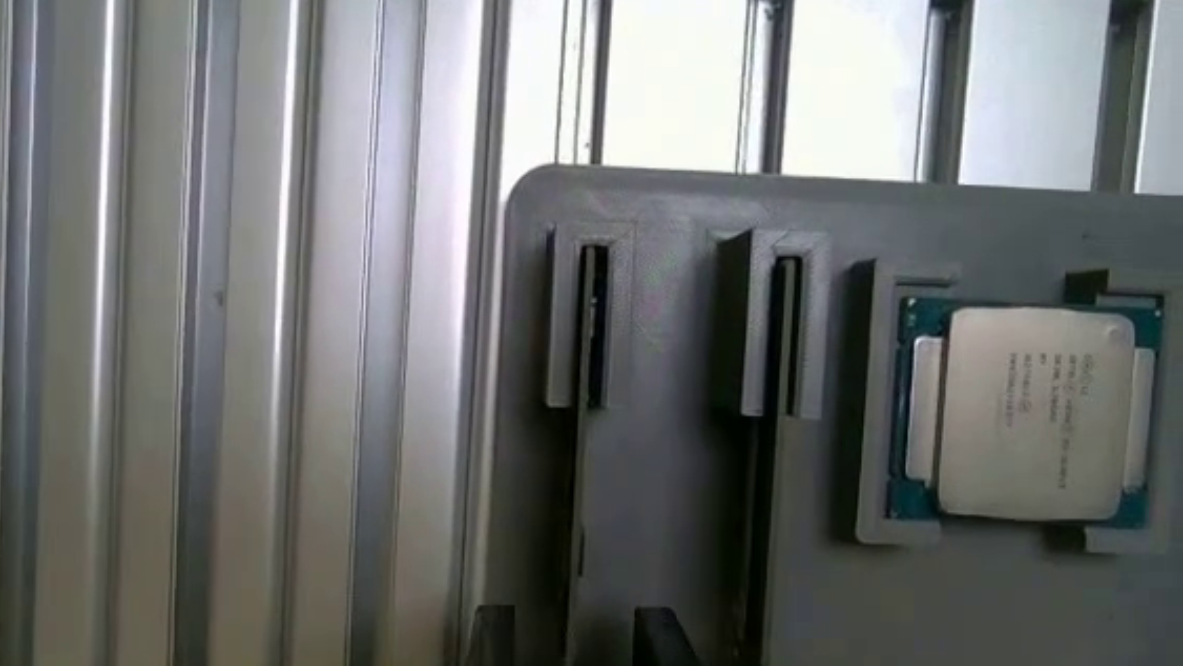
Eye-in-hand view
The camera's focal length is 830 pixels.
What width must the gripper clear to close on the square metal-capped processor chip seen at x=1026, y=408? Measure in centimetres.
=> Around 3.9 centimetres
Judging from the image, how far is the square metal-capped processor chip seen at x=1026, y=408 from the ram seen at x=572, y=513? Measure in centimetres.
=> Around 9.2 centimetres
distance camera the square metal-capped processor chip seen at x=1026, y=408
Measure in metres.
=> Around 0.162 metres
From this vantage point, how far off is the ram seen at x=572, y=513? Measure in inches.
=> Around 6.7 inches
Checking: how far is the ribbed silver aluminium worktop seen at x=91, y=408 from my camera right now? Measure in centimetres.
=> Around 18.3 centimetres
